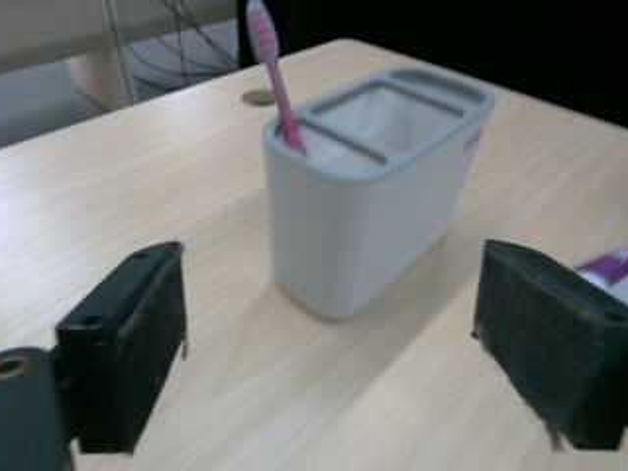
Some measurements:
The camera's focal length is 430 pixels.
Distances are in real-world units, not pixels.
How long would a straight line from the spot at column 399, row 375 to the spot at column 403, row 89 be? Reply in plain English.
Looks like 18.1 cm.
What's the z-distance of the spot at column 430, row 193 from the camera? Reply in plain English.
Roughly 25.6 cm.
holder visible? Return a boolean.
True
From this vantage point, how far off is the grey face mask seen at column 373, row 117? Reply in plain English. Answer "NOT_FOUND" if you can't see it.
NOT_FOUND
how far away is the toothbrush from the camera in this shot
Reply in plain English. Answer "NOT_FOUND" if you can't see it.
21.4 cm, roughly.
